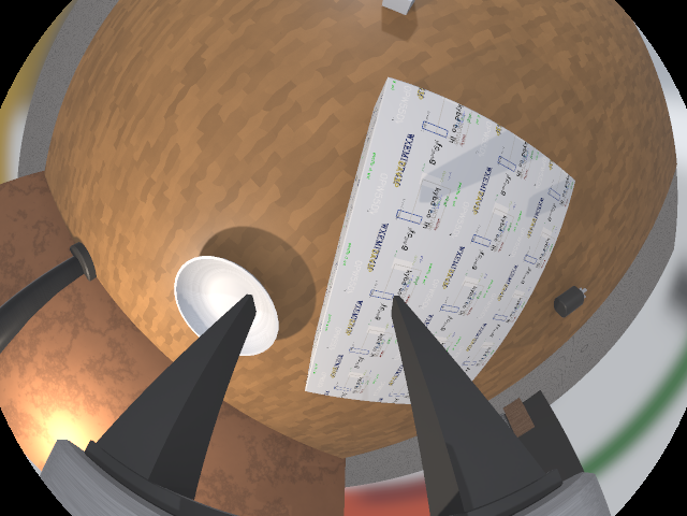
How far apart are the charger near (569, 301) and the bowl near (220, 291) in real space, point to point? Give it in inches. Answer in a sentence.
The distance separating the charger near (569, 301) and the bowl near (220, 291) is roughly 18.3 inches.
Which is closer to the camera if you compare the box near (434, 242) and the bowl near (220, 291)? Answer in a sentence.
Looking at the box near (434, 242) and the bowl near (220, 291), what sits nearer the lens is the box.
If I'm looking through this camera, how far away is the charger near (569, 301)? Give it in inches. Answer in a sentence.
In camera coordinates, the charger near (569, 301) has a depth of 8.5 inches.
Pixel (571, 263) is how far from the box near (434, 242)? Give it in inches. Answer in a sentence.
The estimated distance from pixel (571, 263) to the box near (434, 242) is 11.3 inches.
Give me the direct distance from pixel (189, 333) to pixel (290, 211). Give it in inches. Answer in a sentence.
The Euclidean distance from pixel (189, 333) to pixel (290, 211) measures 9.7 inches.
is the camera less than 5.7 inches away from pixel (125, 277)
no
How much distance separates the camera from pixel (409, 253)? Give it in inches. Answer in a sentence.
Pixel (409, 253) has a depth from the camera of 5.5 inches.
